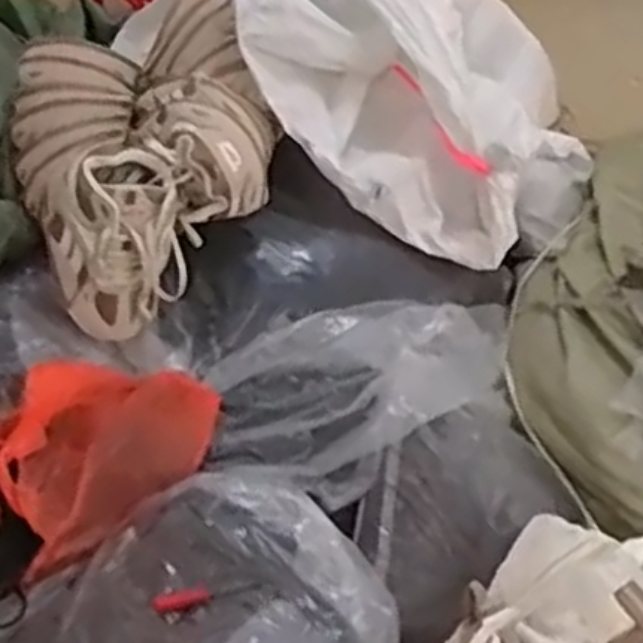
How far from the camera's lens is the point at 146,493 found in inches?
38.14

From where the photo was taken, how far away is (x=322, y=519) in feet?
3.133

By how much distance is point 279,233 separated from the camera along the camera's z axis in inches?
45.71

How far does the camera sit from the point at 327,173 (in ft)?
3.808

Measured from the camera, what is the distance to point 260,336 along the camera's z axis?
1.110 meters

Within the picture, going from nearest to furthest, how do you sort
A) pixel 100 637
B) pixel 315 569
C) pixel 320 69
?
pixel 100 637 → pixel 315 569 → pixel 320 69

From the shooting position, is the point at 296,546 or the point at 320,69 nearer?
the point at 296,546

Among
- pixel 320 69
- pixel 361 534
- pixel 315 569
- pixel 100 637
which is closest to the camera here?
pixel 100 637

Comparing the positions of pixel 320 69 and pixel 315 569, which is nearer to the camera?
pixel 315 569

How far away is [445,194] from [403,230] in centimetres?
7.3

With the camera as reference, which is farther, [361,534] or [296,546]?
[361,534]

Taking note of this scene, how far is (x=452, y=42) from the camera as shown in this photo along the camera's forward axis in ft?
3.939

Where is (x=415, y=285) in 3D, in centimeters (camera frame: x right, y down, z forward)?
(11.7, -4.8, 121.5)

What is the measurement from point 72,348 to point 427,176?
19.25 inches

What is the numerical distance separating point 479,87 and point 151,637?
2.736 ft

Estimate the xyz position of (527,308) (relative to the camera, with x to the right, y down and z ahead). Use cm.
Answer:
(24.9, -2.0, 119.5)

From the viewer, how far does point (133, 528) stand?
0.926m

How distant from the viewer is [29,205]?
1.126 meters

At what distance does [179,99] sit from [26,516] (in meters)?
0.518

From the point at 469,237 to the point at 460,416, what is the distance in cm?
27.7

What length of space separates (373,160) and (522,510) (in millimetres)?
439

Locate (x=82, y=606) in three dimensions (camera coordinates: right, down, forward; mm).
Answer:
(-214, 251, 860)

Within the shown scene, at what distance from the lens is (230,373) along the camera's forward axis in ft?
3.624
